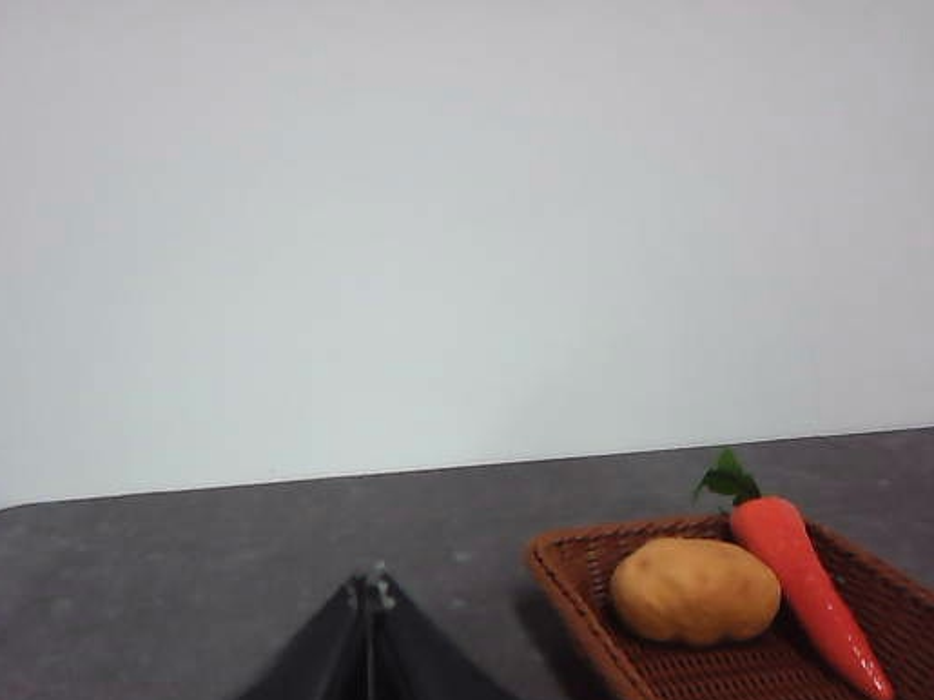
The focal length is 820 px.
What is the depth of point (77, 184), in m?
0.701
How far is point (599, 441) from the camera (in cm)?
84.6
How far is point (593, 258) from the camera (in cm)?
78.2
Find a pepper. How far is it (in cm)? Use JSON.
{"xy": [768, 526], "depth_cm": 50.3}
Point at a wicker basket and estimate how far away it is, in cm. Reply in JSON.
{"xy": [760, 697], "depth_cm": 43.9}
